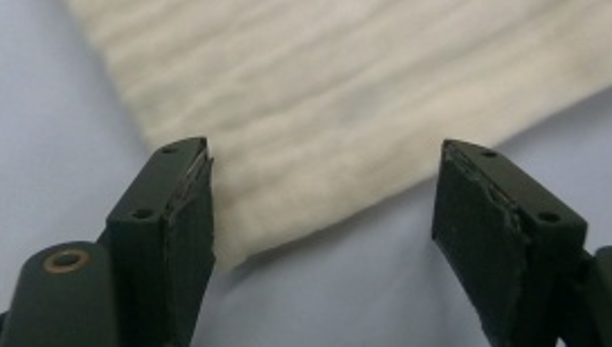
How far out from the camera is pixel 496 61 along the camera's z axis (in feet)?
0.425

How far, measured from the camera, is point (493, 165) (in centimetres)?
9.0

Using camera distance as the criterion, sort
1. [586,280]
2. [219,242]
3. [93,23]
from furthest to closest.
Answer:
1. [93,23]
2. [219,242]
3. [586,280]

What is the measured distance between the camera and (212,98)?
110mm

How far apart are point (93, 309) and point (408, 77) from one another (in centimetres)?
8.2

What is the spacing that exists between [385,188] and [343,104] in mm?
20

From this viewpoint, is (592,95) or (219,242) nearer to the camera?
(219,242)

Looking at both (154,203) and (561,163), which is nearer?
(154,203)

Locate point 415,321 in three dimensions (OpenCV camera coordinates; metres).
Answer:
(0.025, 0.034, 0.112)

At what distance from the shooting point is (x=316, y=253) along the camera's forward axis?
0.116 meters

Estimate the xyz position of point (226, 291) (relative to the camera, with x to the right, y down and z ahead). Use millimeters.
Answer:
(-19, 28, 113)

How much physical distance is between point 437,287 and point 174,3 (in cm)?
10.0

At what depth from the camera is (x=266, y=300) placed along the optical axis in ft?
0.369

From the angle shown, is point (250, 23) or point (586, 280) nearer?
point (586, 280)

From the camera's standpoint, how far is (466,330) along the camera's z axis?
112 mm

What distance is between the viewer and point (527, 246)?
7.2 cm

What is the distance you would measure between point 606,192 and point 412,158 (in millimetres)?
55

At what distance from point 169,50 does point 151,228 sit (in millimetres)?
65

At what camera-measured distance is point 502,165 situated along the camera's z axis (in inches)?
3.55

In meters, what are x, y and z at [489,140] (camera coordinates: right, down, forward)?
(0.041, -0.007, 0.112)

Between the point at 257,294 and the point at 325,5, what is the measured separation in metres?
0.072

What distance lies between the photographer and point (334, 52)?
112 mm

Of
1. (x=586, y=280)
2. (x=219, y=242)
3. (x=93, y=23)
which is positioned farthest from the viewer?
(x=93, y=23)
